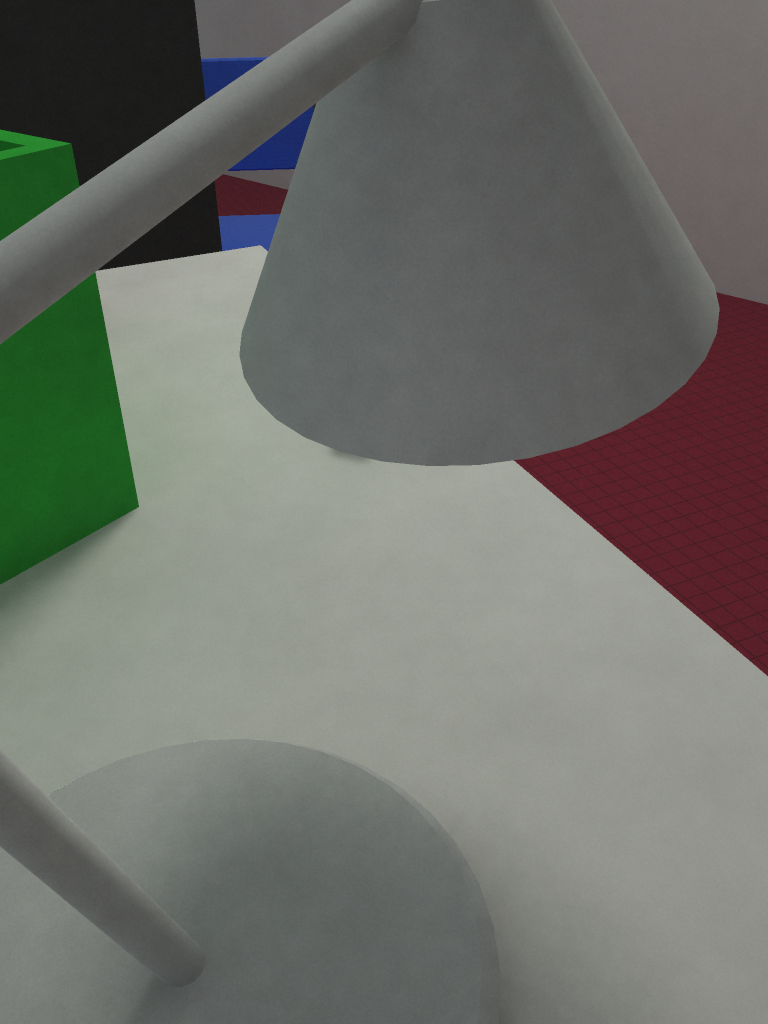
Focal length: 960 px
1. which is deeper the spot at pixel column 395, row 343 or the spot at pixel column 315, row 602
the spot at pixel column 315, row 602
2. Give the depth of the spot at pixel column 453, row 419 relative to the camera.
23.1 cm
3. Tell me how far into the scene the spot at pixel column 308, row 739 sits, measured from the camera.
34.1 cm
4. What is the distance between the camera and the spot at pixel column 216, row 151?
16.9 cm
